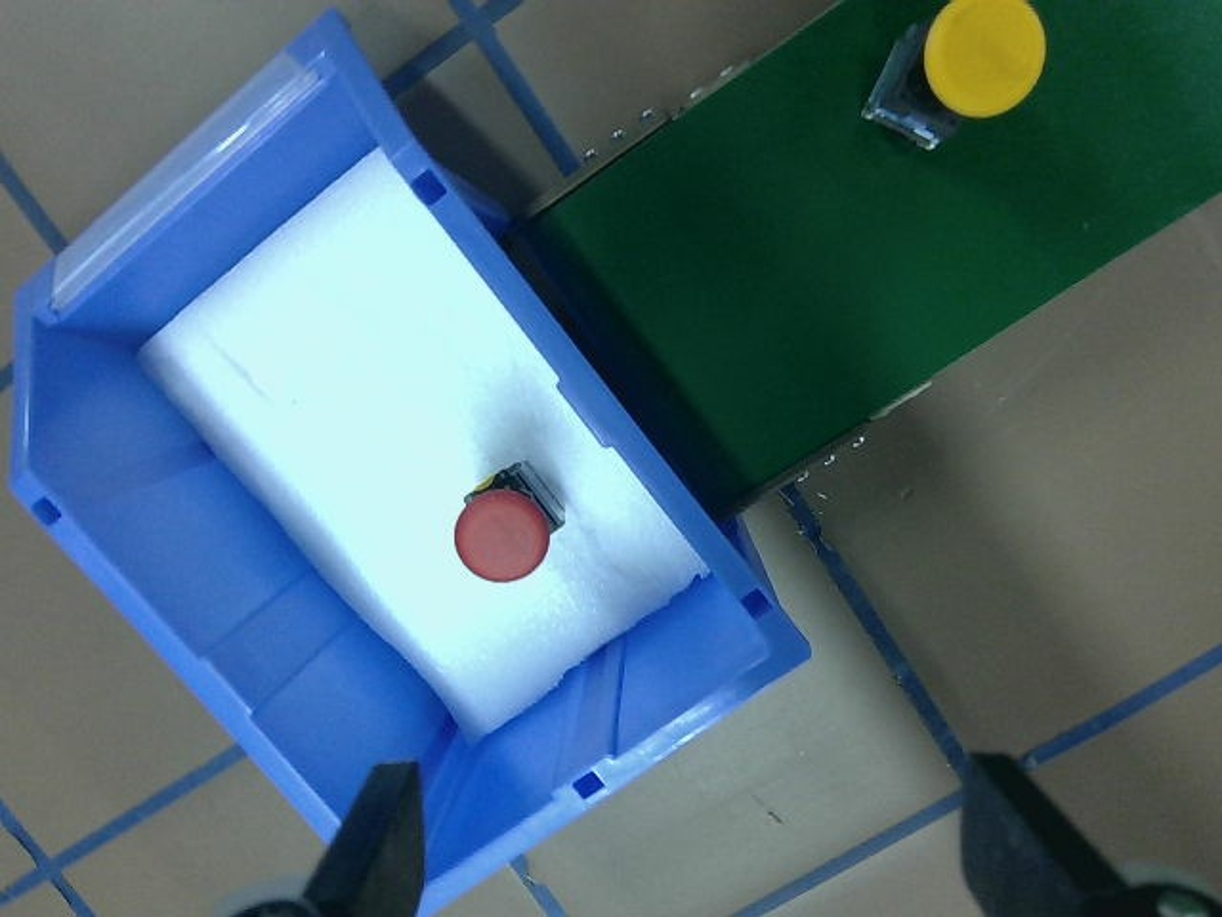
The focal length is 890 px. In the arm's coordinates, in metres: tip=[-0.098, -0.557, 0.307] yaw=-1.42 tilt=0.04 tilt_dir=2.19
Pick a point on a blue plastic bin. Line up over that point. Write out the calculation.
Blue plastic bin: at (111, 469)
Where the gripper would land: (667, 495)
Gap right in the image ≈ -0.230 m
Gap up in the image ≈ 0.032 m
Image right, in the arm's axes = (cos(yaw), sin(yaw)) = (cos(-1.42), sin(-1.42)) = (0.150, -0.989)
Image up, in the arm's axes = (-sin(yaw), cos(yaw)) = (0.989, 0.150)
Move = gap right × image right + gap up × image up = -0.230 × (0.150, -0.989) + 0.032 × (0.989, 0.150) = (-0.003, 0.232) m
Target = tip + move = (-0.098, -0.557) + (-0.003, 0.232) = (-0.101, -0.325) m
Length of the move = √((-0.003)² + 0.232²) = 0.232 m
Lined up already (within 0.02 m)? 0.232 ≥ 0.02, so no
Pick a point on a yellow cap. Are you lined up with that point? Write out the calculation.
Yellow cap: at (986, 46)
Where the gripper would land: (667, 495)
Gap right in the image ≈ 0.106 m
Gap up in the image ≈ 0.172 m
Image right, in the arm's axes = (cos(yaw), sin(yaw)) = (cos(-1.42), sin(-1.42)) = (0.150, -0.989)
Image up, in the arm's axes = (-sin(yaw), cos(yaw)) = (0.989, 0.150)
Move = gap right × image right + gap up × image up = 0.106 × (0.150, -0.989) + 0.172 × (0.989, 0.150) = (0.186, -0.079) m
Target = tip + move = (-0.098, -0.557) + (0.186, -0.079) = (0.088, -0.636) m
Length of the move = √(0.186² + (-0.079)²) = 0.202 m
Lined up (within 0.02 m)? 0.202 ≥ 0.02, so no
